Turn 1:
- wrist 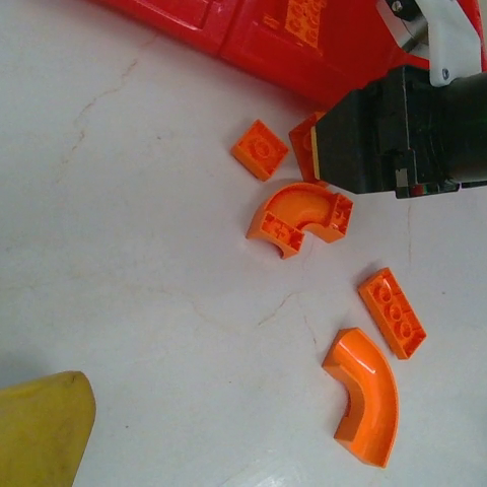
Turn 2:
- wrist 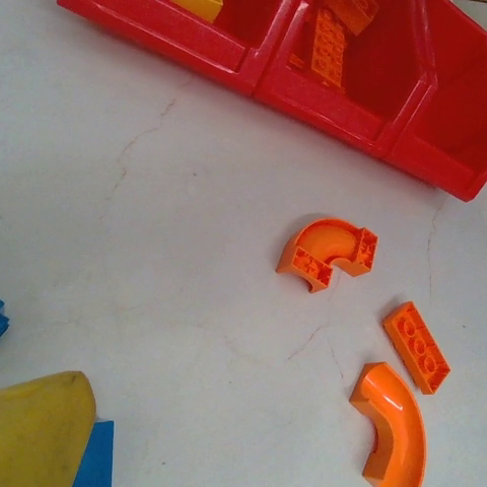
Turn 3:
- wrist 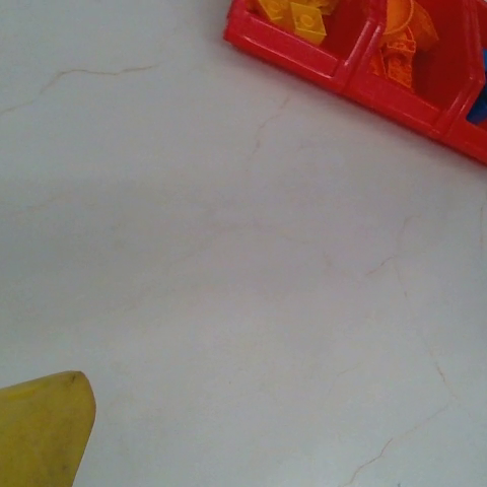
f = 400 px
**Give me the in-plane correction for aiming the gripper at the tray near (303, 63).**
Right: 0.014 metres, then up: 0.063 metres

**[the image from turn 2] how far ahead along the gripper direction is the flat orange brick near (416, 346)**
0.168 metres

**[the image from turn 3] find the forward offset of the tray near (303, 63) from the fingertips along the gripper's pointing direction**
0.329 metres

